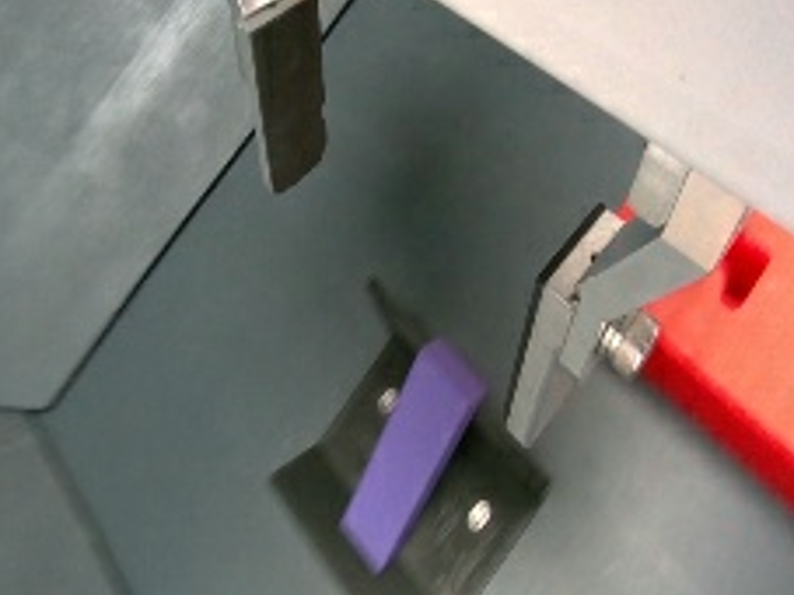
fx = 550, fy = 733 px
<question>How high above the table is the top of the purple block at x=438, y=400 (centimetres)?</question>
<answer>It reaches 8.1 centimeters.</answer>
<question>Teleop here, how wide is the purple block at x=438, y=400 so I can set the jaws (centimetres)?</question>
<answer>3.5 centimeters or so.</answer>
